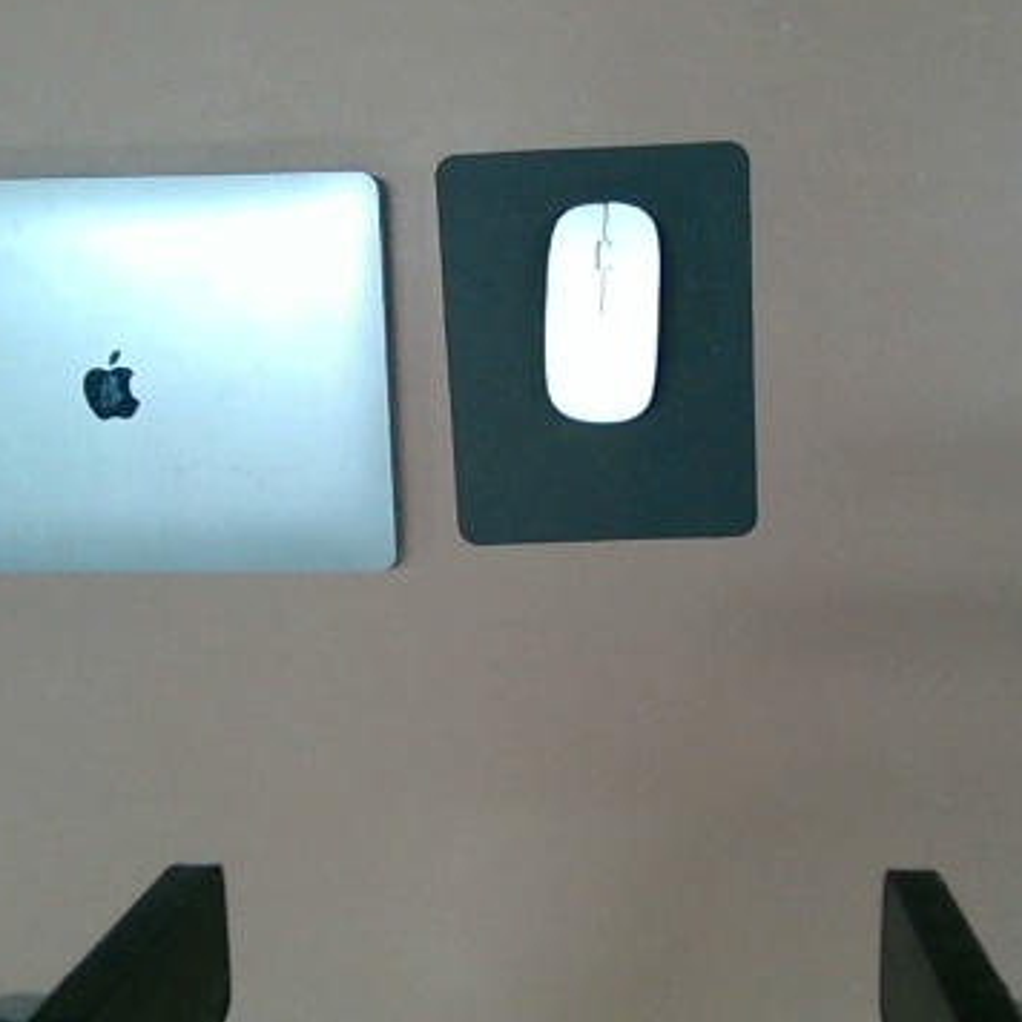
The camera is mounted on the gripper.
Compared with the laptop, is the white mouse the object that calls for a narrower grip from the robot hand?
yes
If a short strip of tape had to go all the way around its width, which is it less likely to reach around, the white mouse or the laptop?
the laptop
Suppose a tracker confused the two and placed the white mouse at the laptop's location. In the image, is its error toward the right or left?
left
If the white mouse tows the laptop behind it, which way is the pair heading in the image, left or right?
right
